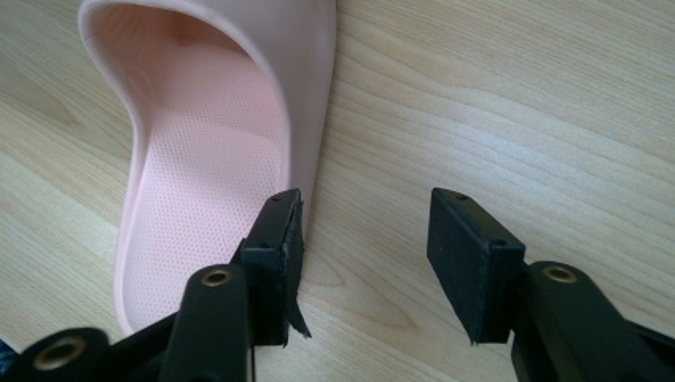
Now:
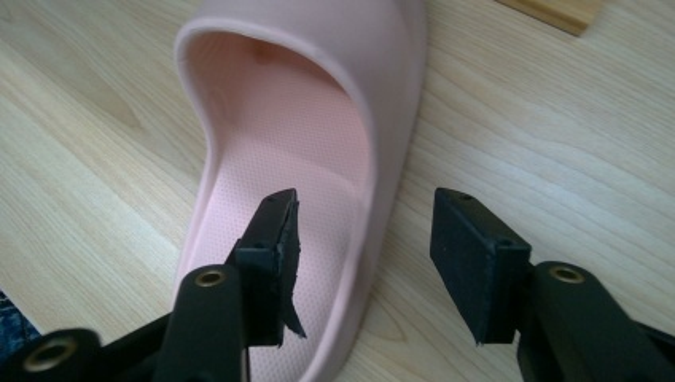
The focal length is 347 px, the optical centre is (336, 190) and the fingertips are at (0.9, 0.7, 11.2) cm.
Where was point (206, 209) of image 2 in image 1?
[139, 186]
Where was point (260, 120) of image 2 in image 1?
[185, 96]
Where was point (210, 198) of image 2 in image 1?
[143, 174]
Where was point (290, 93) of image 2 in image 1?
[211, 69]
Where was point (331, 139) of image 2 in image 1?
[253, 105]
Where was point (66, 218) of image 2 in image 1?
[8, 219]
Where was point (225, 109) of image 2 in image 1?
[148, 88]
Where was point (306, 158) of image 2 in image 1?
[230, 125]
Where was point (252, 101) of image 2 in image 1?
[175, 79]
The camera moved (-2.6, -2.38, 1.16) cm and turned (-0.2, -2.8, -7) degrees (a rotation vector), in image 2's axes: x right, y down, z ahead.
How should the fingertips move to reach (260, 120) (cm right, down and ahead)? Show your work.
Same point in image 1: (185, 96)
Lens distortion: small
Without the rotation = (185, 96) rotated by (0.2, 2.8, 7) degrees = (217, 80)
Parallax in x = 217 - 260 = -43 px
Pixels from centre = 217 - 336 = -119 px
Depth = (focal length * move right - pixels from centre * move ahead) / parallax = (347 * (-2.6) - (-119) * 1.16) / (-43) = (-902.2 - (-138.04)) / (-43) = -764.16 / (-43) = 17.8 cm
Right of the camera = (x - centre x) * depth / focal length = (260 - 336) * 17.8 / 347 = -3.9 cm
Down from the camera = (y - centre y) * depth / focal length = (120 - 190) * 17.8 / 347 = -3.6 cm
Offset = (right, down, depth) - fingertips = (-3.9, -3.6, 17.8) - (0.9, 0.7, 11.2) = (-4.8, -4.3, 6.6) cm
If I closed now, would that point be between the fingertips? no
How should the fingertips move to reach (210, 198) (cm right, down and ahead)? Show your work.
Same point in image 1: (143, 174)
Lens distortion: small
Without the rotation = (143, 174) rotated by (0.2, 2.8, 7) degrees = (168, 151)
Parallax in y = 151 - 198 = -47 px
Pixels from centre = 151 - 190 = -39 px
Depth = (focal length * move down - pixels from centre * move ahead) / parallax = (347 * (-2.38) - (-39) * 1.16) / (-47) = (-825.86 - (-45.24)) / (-47) = -780.62 / (-47) = 16.6 cm
Right of the camera = (x - centre x) * depth / focal length = (210 - 336) * 16.6 / 347 = -6.0 cm
Down from the camera = (y - centre y) * depth / focal length = (198 - 190) * 16.6 / 347 = 0.4 cm
Offset = (right, down, depth) - fingertips = (-6.0, 0.4, 16.6) - (0.9, 0.7, 11.2) = (-6.9, -0.3, 5.4) cm
If I closed now, would that point be between the fingertips? no
